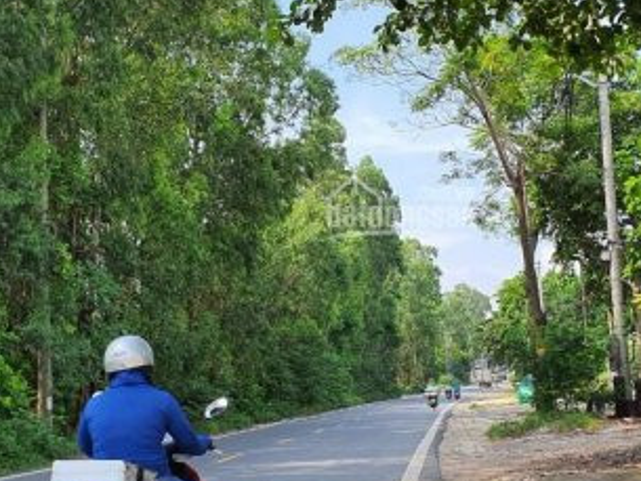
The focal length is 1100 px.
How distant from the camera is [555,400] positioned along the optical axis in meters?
29.2

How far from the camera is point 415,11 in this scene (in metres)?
10.7

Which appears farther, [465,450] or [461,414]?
[461,414]

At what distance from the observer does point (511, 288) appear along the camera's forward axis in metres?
57.0

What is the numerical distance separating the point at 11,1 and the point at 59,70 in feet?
11.7

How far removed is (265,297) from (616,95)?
18.9m

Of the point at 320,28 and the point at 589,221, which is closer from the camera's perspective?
the point at 320,28

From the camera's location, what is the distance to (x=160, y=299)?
34.8m

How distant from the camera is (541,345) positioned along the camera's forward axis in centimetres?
2919

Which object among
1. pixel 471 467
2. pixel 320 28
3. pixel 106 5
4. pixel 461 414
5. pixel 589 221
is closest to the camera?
pixel 320 28

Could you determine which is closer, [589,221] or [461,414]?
[589,221]

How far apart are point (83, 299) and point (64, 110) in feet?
16.6

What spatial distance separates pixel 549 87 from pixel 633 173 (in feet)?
12.3

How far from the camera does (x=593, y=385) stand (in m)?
29.8

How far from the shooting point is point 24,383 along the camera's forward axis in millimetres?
26038

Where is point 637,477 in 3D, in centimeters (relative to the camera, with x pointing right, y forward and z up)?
(428, 1462, -320)

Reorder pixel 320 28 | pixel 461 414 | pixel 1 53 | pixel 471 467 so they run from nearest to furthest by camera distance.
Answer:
pixel 320 28 → pixel 471 467 → pixel 1 53 → pixel 461 414

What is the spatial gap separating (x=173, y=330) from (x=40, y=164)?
1015cm

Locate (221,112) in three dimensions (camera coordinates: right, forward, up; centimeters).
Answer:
(-321, 3655, 421)

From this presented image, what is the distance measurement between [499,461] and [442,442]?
616cm

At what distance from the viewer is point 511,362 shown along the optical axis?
31.2m

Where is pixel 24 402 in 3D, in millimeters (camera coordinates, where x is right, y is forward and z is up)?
(-6743, 25782, -3701)

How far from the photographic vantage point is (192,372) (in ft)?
128
